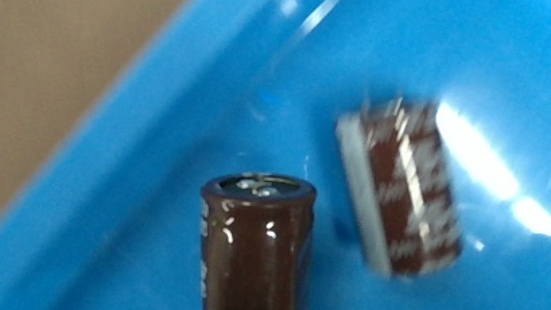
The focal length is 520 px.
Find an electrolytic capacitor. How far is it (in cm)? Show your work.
Position in the image: (257, 297)
Endpoints: (202, 298), (302, 298)
Size in the image = 302 - 202 = 100 px
Physical size ≈ 2.4 cm
Depth = focal length * physical size / size in the image = 520 * 2.4 / 100 = 12.5 cm
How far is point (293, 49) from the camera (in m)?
0.159
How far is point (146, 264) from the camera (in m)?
0.172
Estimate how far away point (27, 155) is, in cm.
16.9
